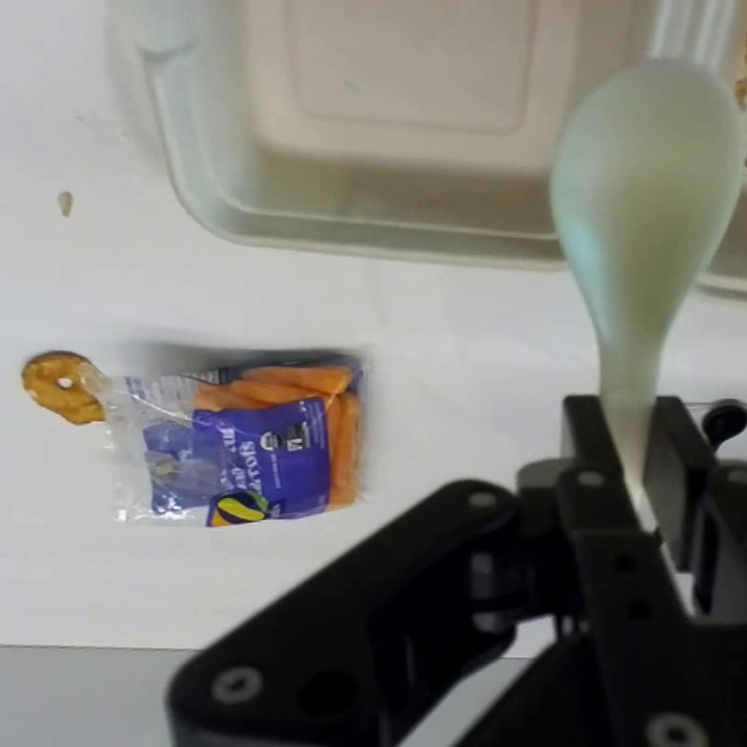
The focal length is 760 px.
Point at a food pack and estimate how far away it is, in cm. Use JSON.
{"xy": [233, 437], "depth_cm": 30.5}
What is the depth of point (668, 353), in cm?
33.1
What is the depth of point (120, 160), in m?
0.269
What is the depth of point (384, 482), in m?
0.387
